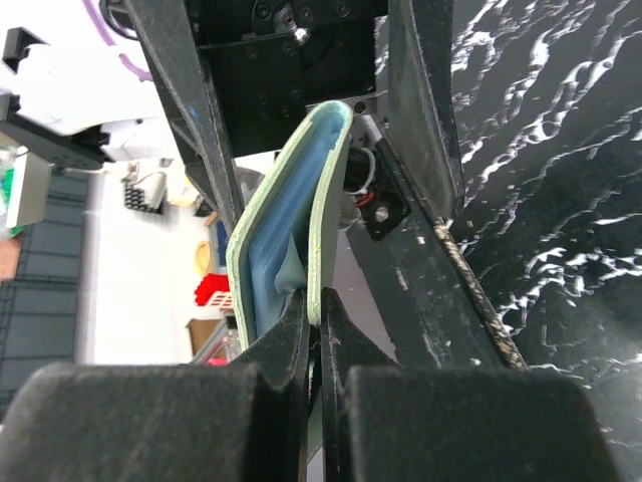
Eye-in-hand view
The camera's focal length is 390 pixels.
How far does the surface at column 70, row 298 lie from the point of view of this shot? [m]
2.115 m or so.
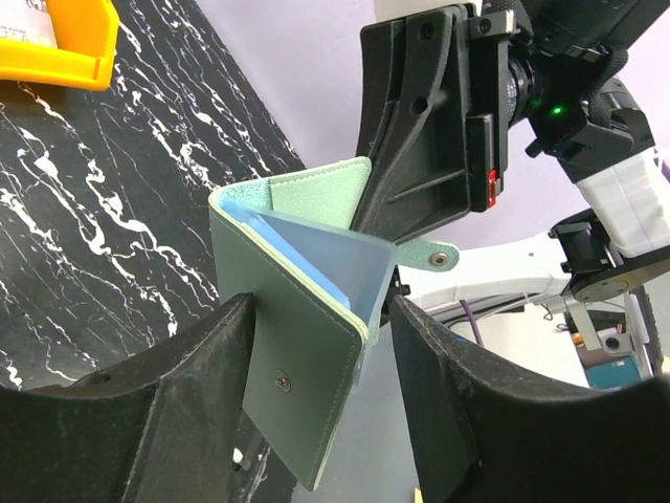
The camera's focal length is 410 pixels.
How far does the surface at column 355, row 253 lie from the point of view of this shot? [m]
0.141 m or so.
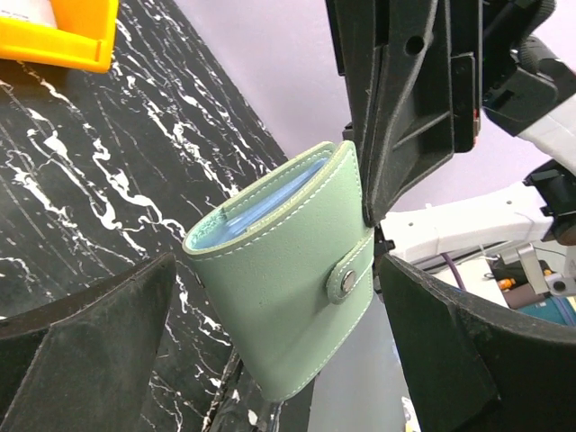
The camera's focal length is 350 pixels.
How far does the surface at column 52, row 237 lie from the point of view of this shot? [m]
0.263 m or so.
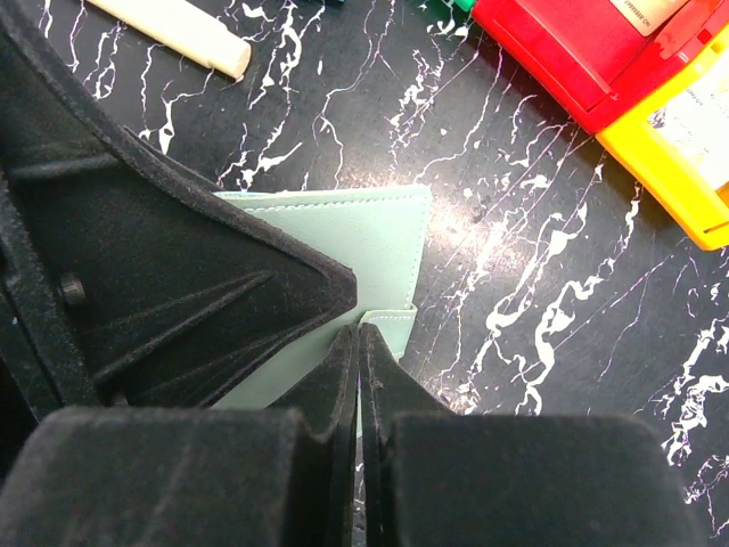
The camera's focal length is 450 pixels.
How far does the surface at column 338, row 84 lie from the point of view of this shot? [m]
0.328 m or so.
